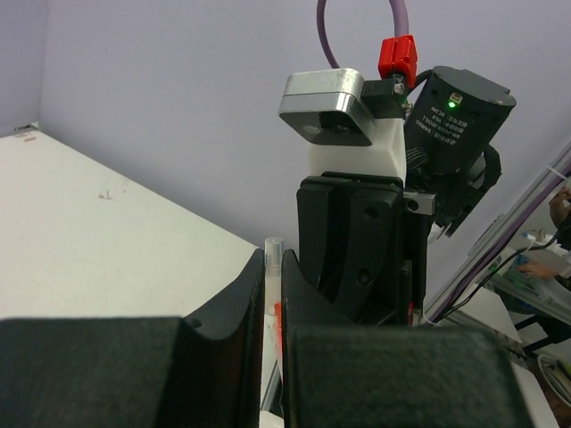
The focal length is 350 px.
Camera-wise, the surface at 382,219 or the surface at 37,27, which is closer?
the surface at 382,219
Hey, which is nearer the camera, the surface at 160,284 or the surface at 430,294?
the surface at 160,284
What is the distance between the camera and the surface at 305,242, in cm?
about 20.1 centimeters
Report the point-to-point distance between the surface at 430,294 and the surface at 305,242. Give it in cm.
about 67.1 centimeters
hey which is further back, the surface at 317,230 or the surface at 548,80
the surface at 548,80
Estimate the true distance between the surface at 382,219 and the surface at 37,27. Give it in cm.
about 88.5 centimeters
